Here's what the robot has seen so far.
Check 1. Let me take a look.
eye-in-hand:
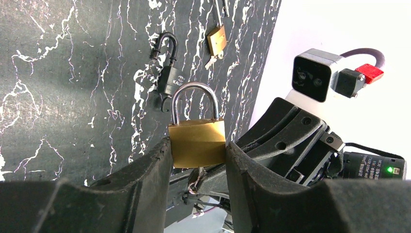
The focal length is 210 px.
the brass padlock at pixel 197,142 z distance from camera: 137 mm
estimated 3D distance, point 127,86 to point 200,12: 206 mm
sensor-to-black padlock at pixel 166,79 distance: 351 mm
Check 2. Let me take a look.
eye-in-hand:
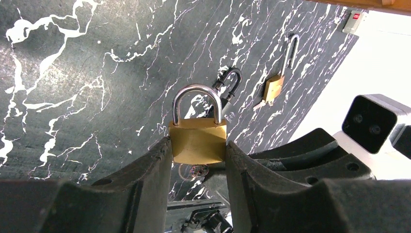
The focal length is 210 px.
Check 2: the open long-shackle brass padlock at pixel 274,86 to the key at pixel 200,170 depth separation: 287 mm
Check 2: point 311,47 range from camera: 500 mm
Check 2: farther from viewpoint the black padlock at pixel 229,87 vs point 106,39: The black padlock at pixel 229,87
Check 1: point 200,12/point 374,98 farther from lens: Point 374,98
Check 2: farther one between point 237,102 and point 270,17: Point 237,102
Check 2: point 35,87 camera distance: 184 mm
